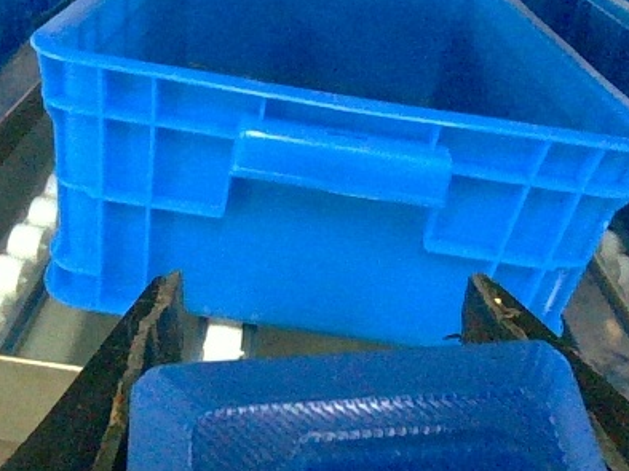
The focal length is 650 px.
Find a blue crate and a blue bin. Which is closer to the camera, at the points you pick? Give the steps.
Blue crate: pixel (334, 133), depth ≈ 29.9 cm
Blue bin: pixel (471, 436), depth ≈ 6.4 cm
Compare the depths: 6.4 < 29.9
Closer: blue bin
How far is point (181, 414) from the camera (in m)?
0.068
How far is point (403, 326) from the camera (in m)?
0.371
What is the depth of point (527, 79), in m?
0.477
